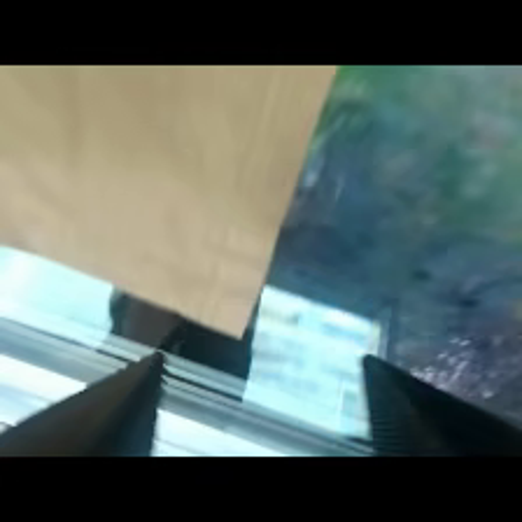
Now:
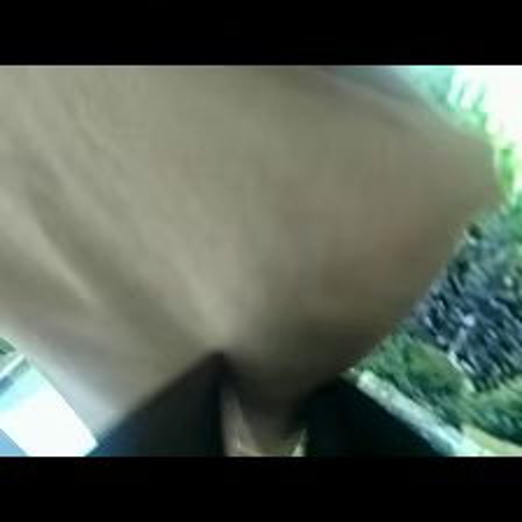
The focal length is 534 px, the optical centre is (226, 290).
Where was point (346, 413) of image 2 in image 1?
on the gripper
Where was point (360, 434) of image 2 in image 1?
on the gripper
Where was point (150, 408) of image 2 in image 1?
on the gripper
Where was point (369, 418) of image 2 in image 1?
on the gripper
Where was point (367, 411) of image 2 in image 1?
on the gripper
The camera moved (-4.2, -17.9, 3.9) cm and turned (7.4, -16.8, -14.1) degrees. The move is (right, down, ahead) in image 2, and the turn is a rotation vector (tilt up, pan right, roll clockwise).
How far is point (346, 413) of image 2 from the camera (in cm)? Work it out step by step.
Match in image 1: it moves with the camera, so can't triangulate
Depth by eye: about 12.4 cm
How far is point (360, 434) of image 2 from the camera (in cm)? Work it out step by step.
Match in image 1: it moves with the camera, so can't triangulate
Depth by eye: about 11.3 cm
